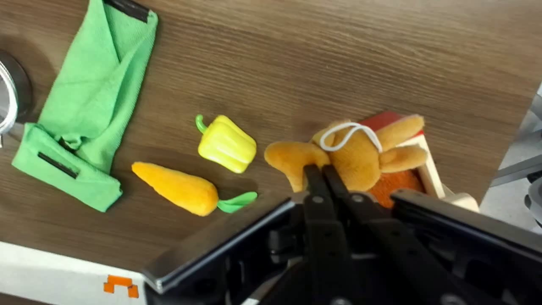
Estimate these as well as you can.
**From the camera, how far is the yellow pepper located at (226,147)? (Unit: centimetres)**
Around 33.6 cm

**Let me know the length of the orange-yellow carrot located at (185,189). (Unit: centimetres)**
Around 11.2 cm

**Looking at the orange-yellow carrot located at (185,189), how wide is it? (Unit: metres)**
Around 0.035 m

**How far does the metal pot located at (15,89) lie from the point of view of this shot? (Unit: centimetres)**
Around 34.6 cm

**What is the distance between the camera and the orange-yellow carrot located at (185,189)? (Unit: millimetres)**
Around 365 mm

